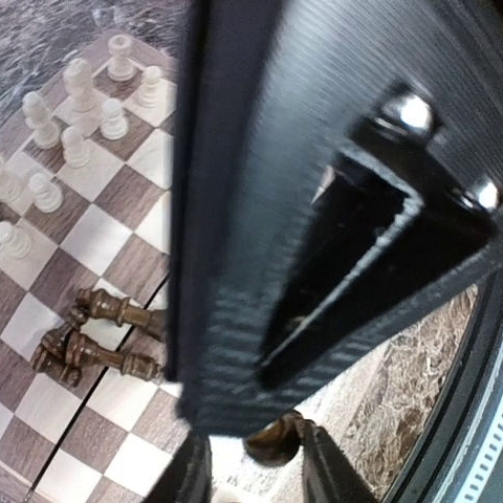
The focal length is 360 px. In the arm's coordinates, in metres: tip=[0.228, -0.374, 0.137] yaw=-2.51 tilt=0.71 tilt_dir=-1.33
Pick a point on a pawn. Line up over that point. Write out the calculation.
Pawn: at (114, 126)
Going straight down, the gripper lands at: (257, 443)
Offset right in the image ~ -0.054 m
Offset up in the image ~ 0.148 m
Image right, in the arm's axes = (cos(yaw), sin(yaw)) = (cos(-2.51), sin(-2.51)) = (-0.807, -0.590)
Image up, in the arm's axes = (-sin(yaw), cos(yaw)) = (0.590, -0.807)
Move = offset right * image right + offset up * image up = -0.054 * (-0.807, -0.590) + 0.148 * (0.590, -0.807) = (0.131, -0.088) m
New position = tip + move = (0.228, -0.374) + (0.131, -0.088) = (0.359, -0.462) m
Length of the move = sqrt(0.131**2 + (-0.088)**2) = 0.158 m
Lined up before the move (within 0.02 m)? 0.158 >= 0.02, so no
